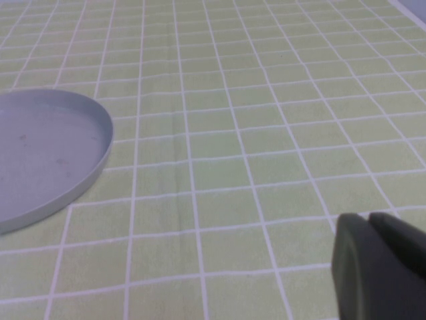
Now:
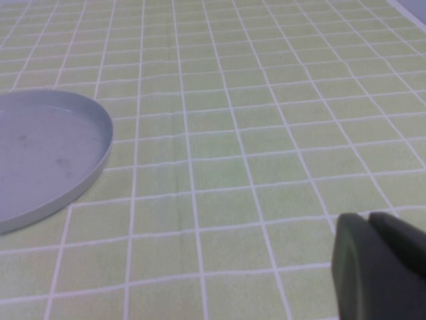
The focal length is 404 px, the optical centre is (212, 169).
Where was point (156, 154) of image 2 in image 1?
[156, 154]
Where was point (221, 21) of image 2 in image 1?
[221, 20]
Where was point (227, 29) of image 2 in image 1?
[227, 29]
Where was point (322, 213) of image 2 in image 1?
[323, 214]
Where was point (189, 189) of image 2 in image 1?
[189, 189]
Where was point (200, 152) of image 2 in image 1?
[201, 152]
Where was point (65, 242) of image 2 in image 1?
[65, 243]
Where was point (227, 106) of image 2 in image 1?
[227, 105]
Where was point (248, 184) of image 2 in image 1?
[248, 184]
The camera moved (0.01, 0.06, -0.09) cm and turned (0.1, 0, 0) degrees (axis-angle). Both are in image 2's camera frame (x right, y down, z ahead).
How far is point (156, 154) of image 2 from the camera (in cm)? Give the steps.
Match in image 1: (156, 154)
Lens distortion: small
Corrected for the turn = (156, 154) rotated by (-0.1, 0, 0) degrees = (156, 155)
Disparity in y = 155 - 154 = 1 px, too small to triangulate
Depth ~ 38.2 cm
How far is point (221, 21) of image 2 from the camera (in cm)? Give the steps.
Match in image 1: (221, 20)
Lens distortion: small
Corrected for the turn = (221, 20) rotated by (-0.1, 0, 0) degrees = (221, 21)
Disparity in x = 221 - 221 = 0 px, too small to triangulate
Depth ~ 62.8 cm
